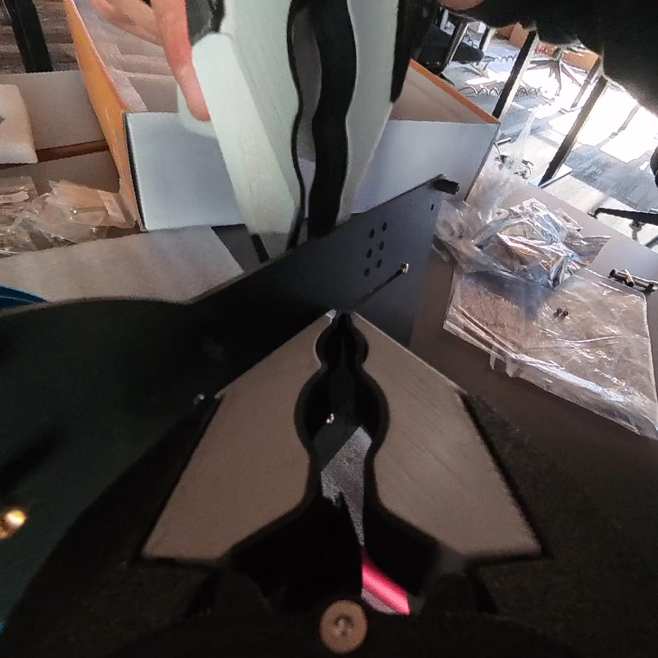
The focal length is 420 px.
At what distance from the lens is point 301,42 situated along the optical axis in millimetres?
152

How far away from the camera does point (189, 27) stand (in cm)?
11.3

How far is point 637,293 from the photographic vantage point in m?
0.40

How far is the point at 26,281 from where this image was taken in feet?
0.90

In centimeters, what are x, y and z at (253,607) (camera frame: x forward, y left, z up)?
(5.4, 1.0, -3.7)

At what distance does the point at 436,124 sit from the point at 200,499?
385 millimetres

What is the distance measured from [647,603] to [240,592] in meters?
0.06

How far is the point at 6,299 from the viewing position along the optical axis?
0.12 meters

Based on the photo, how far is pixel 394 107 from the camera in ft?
1.63

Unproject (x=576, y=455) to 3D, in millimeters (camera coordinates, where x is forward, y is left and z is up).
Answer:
(256, -159, -81)

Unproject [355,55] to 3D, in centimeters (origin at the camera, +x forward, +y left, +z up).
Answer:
(13.8, -0.9, 8.6)

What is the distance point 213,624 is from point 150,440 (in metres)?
0.06

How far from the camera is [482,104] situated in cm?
312.6

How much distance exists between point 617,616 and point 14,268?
1.107 feet

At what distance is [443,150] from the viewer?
1.308ft

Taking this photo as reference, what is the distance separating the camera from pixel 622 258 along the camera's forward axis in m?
0.45
